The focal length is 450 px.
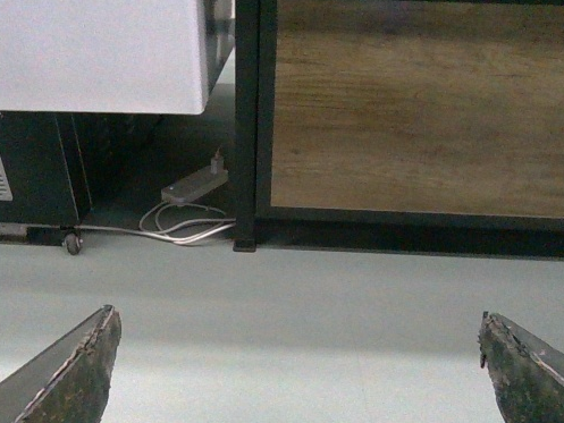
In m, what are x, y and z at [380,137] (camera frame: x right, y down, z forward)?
(0.192, -0.144, 0.902)

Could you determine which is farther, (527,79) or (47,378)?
(527,79)

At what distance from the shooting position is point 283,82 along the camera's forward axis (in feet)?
2.78

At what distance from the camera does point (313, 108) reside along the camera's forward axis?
34.39 inches

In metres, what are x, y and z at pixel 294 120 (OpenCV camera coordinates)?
(0.023, -0.175, 0.885)

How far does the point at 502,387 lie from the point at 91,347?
0.08 metres

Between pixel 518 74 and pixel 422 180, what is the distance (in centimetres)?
25.1

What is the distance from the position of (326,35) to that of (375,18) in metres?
0.09

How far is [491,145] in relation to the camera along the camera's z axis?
0.90 meters

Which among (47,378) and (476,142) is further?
(476,142)

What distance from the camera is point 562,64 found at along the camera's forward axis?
823 mm

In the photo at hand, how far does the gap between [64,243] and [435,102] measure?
82.0cm

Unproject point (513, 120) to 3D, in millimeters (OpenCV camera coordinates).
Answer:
(437, -171, 881)

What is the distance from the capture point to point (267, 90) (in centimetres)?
84.8

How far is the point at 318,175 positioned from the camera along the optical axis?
37.10 inches

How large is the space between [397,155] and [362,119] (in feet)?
0.35

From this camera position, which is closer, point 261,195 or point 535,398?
point 535,398

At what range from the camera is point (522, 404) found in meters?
0.09

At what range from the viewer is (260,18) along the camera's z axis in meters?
0.80

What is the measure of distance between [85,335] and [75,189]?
0.97 m

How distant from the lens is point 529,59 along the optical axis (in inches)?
32.63
